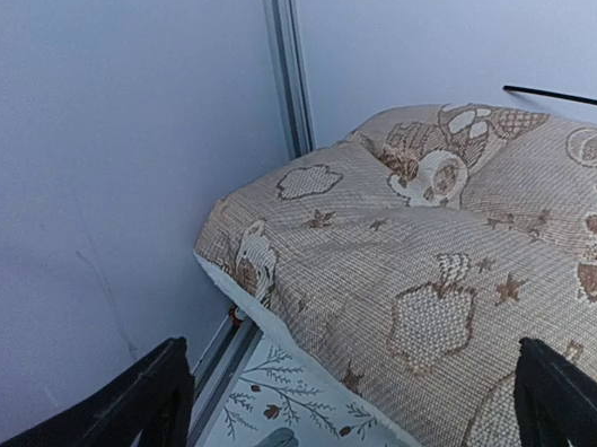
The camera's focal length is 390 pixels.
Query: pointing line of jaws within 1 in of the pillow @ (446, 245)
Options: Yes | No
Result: No
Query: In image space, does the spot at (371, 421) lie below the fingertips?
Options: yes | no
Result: yes
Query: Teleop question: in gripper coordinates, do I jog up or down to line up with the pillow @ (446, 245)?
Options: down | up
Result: down
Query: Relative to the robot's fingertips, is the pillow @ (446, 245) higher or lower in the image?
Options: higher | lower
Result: higher
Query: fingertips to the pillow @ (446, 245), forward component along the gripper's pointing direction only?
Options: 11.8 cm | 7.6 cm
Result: 11.8 cm
